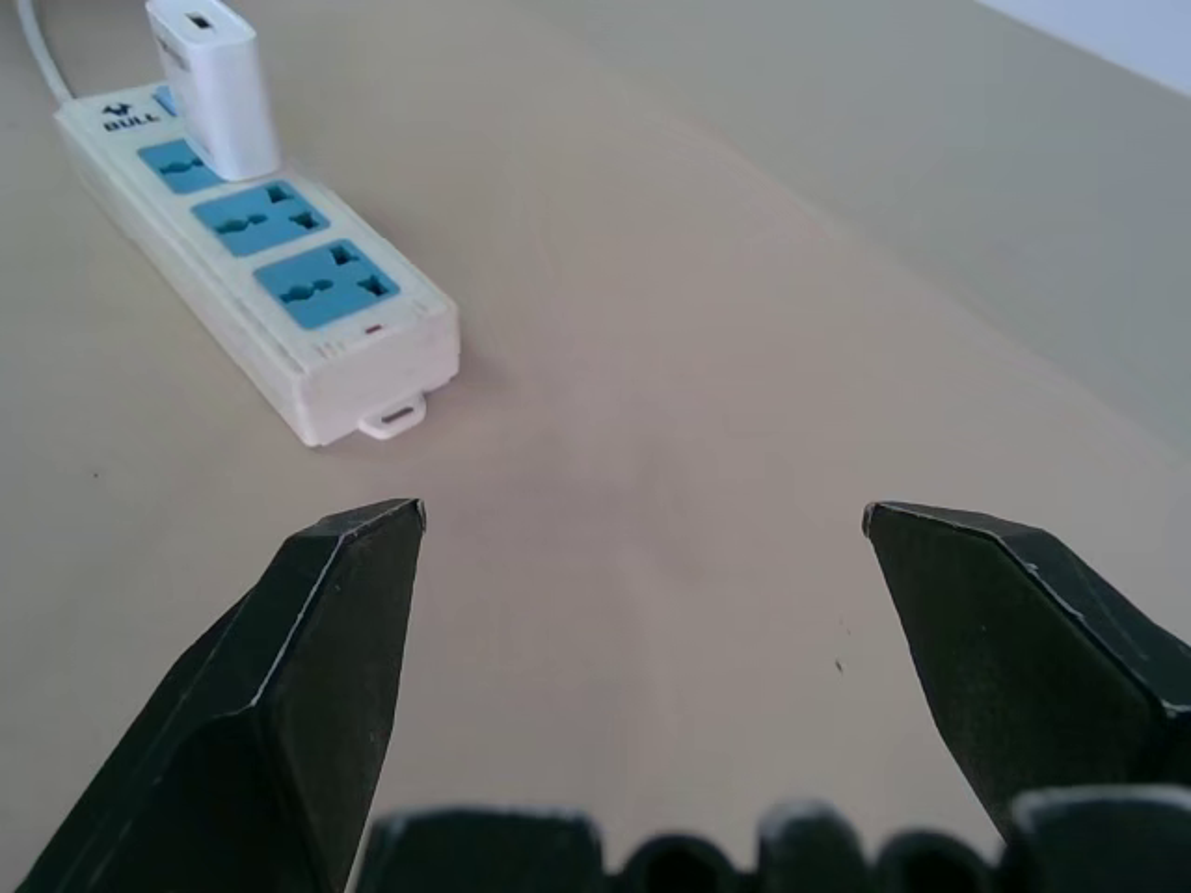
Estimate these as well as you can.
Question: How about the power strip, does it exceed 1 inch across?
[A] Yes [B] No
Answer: [A]

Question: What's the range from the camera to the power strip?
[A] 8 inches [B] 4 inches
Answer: [A]

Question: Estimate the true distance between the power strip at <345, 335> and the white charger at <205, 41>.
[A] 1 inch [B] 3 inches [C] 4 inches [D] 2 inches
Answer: [C]

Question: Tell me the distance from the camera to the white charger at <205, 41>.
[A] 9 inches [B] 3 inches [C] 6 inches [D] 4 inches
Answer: [A]

